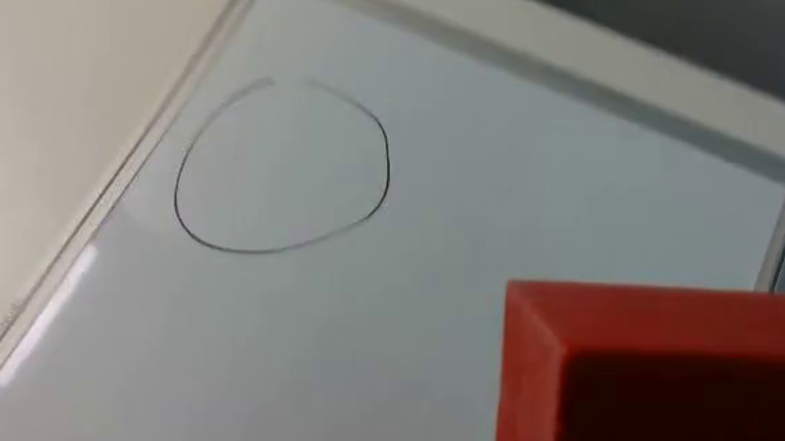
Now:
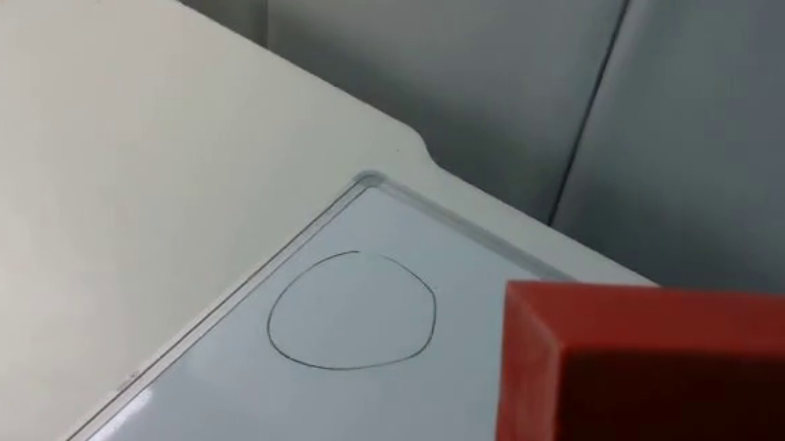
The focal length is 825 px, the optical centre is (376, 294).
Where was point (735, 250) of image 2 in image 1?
[752, 5]
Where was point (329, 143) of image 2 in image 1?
out of view
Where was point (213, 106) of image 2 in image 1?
out of view
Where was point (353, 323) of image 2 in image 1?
[288, 185]
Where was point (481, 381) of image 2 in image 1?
[459, 235]
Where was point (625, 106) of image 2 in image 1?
out of view
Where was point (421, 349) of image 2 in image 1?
[379, 205]
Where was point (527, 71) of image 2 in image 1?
out of view
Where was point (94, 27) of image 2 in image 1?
out of view
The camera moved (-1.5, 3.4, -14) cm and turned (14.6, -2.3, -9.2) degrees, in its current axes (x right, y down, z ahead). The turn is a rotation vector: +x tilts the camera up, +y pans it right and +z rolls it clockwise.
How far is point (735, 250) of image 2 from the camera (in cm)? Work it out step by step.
Match in image 1: (752, 5)
Lens distortion: small
Corrected for the turn = (752, 5) rotated by (-14.6, 2.3, 9.2) degrees = (799, 285)
Disparity in x = 799 - 735 = 64 px
Pixels from centre = 799 - 376 = 423 px
Depth = (focal length * move right - pixels from centre * move ahead) / disparity = (825 * (-1.5) - 423 * (-14)) / 64 = (-1237.5 - (-5922)) / 64 = 4684.5 / 64 = 73.2 cm
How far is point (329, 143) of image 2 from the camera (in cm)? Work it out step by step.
Match in image 1: out of view, so can't triangulate
Estimated depth ~ 80.4 cm
